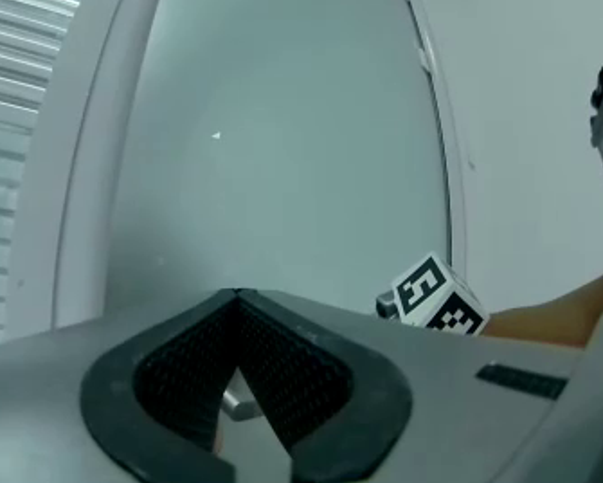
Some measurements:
Compute the depth of the point at (x=321, y=256) in camera coordinates.
Answer:
Approximately 490 mm
What is the depth value of the point at (x=368, y=17)?
Answer:
Approximately 657 mm
From the camera's viewpoint, is the point at (x=321, y=98) closer in than the point at (x=0, y=213)?
Answer:
No
If you measured straight from the point at (x=0, y=213) to the point at (x=301, y=226) with a ruler, what would you get?
Answer:
Approximately 395 mm
What's the depth of the point at (x=301, y=226) in this frame?
Answer:
Approximately 450 mm
depth from camera for the point at (x=450, y=109)
Answer:
Approximately 1025 mm
camera to the point at (x=384, y=217) distance pls
Answer:
Approximately 656 mm
